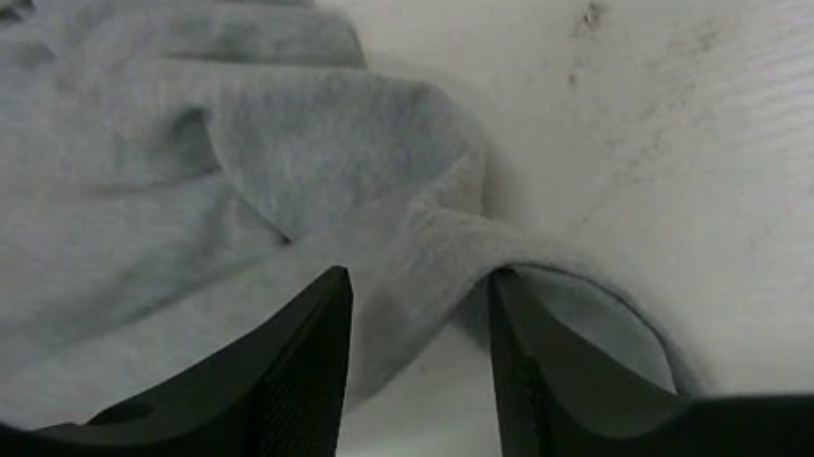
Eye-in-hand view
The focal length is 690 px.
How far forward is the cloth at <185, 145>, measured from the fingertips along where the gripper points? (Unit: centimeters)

9.7 centimeters.

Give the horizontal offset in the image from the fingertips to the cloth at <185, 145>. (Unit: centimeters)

8.9 centimeters left.

